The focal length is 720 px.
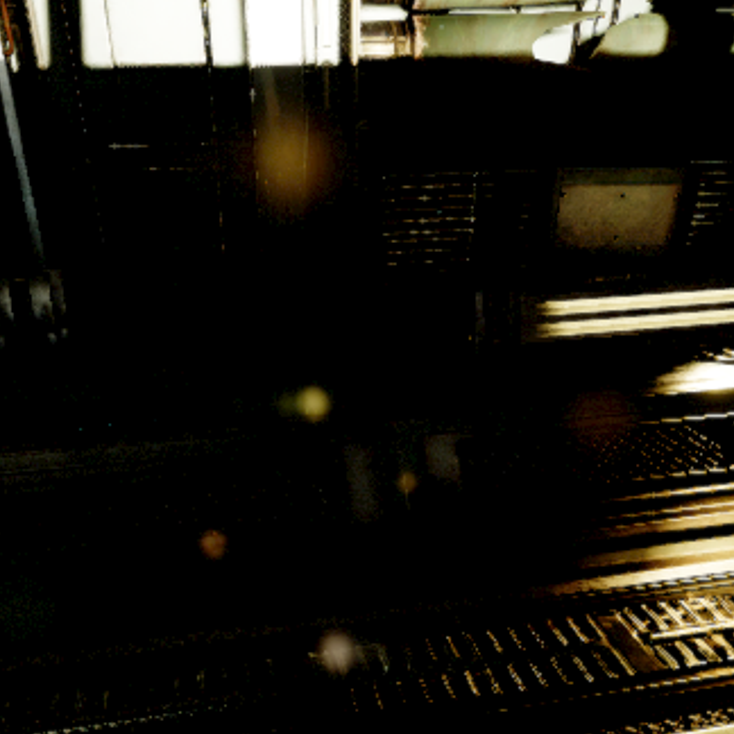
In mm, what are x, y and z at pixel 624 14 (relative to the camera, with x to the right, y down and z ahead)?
(1568, -2088, 5122)

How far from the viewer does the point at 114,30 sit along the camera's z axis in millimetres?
4261

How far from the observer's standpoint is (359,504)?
3.15 metres

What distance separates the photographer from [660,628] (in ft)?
8.59

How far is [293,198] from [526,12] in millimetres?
1788

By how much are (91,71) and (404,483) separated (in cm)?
290

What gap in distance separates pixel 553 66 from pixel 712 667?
3647 mm

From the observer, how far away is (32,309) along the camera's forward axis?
13.8ft

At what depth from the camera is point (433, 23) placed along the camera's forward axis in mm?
4663

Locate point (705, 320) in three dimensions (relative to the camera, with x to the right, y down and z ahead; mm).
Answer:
(1890, -207, 4326)

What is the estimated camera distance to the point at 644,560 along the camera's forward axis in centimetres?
307

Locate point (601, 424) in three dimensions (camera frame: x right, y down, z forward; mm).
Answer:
(1110, 308, 3537)

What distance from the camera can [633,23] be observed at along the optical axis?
4.95 meters

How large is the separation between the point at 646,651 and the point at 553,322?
2088 millimetres

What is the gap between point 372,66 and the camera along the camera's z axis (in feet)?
15.3

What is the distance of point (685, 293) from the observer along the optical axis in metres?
4.31
